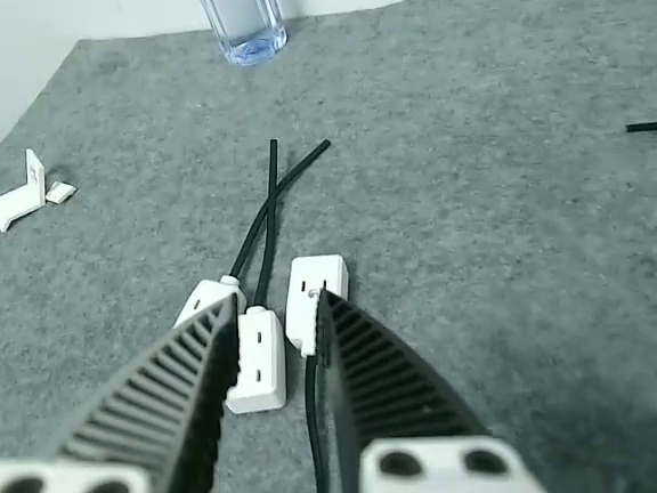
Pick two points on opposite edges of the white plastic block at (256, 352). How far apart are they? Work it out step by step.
Physical span ≈ 5.0 cm
Edge pixels: (256, 307), (256, 411)
Span in pixels = 411 − 307 = 104 px
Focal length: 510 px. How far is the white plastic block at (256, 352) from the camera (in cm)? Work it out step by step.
Distance from the camera = focal length × physical span ÷ span in pixels = 510 × 5.0 ÷ 104 = 24.5 cm
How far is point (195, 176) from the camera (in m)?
0.37
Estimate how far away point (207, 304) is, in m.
0.28
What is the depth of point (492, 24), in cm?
38.0
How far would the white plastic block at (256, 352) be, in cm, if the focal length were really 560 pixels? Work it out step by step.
Distance from the camera = focal length × physical span ÷ span in pixels = 560 × 5.0 ÷ 104 = 26.9 cm
